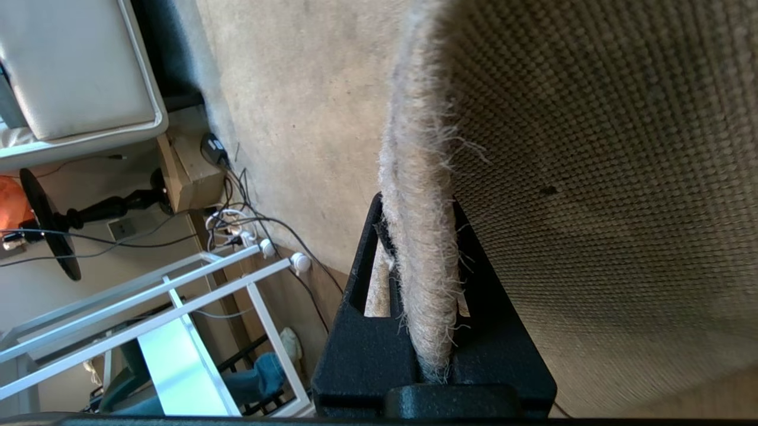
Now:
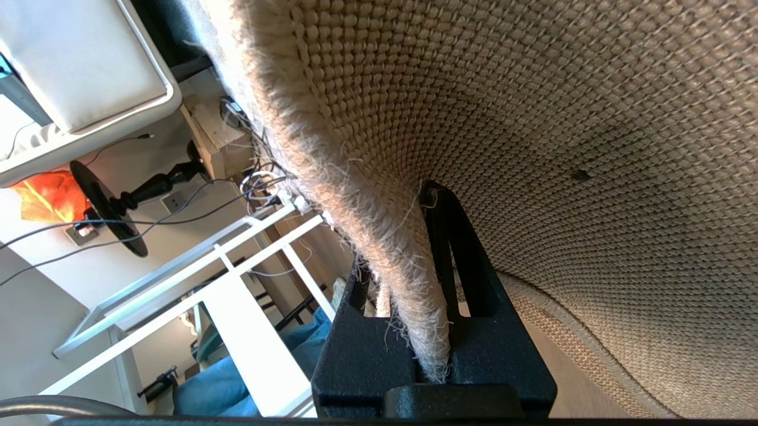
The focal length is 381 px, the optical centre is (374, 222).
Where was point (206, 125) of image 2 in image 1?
[184, 157]
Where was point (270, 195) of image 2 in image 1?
[231, 235]
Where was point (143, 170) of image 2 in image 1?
[96, 191]
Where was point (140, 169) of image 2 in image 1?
[93, 190]
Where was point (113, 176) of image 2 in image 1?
[61, 193]
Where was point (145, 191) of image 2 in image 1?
[95, 212]
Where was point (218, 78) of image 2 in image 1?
[206, 117]
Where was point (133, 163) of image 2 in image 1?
[89, 181]
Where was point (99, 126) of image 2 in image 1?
[78, 139]
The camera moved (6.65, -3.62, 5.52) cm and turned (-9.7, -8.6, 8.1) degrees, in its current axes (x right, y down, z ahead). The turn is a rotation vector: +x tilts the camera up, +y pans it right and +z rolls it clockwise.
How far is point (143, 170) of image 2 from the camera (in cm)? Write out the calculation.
Match in image 1: (96, 191)
Lens distortion: small
Without the rotation = (96, 191) rotated by (9.7, 8.6, -8.1) degrees = (166, 164)
Disparity in x = 166 - 143 = 23 px
Pixels from centre = 166 - 374 = -208 px
Depth = (focal length * move right - pixels from centre * move ahead) / disparity = (381 * 6.65 - (-208) * 5.52) / 23 = (2533.65 - (-1148.16)) / 23 = 3681.81 / 23 = 160.1 cm
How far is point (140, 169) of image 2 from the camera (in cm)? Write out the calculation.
Match in image 1: (93, 190)
Lens distortion: small
Without the rotation = (93, 190) rotated by (9.7, 8.6, -8.1) degrees = (163, 163)
Disparity in x = 163 - 140 = 23 px
Pixels from centre = 163 - 374 = -211 px
Depth = (focal length * move right - pixels from centre * move ahead) / disparity = (381 * 6.65 - (-211) * 5.52) / 23 = (2533.65 - (-1164.72)) / 23 = 3698.37 / 23 = 160.8 cm
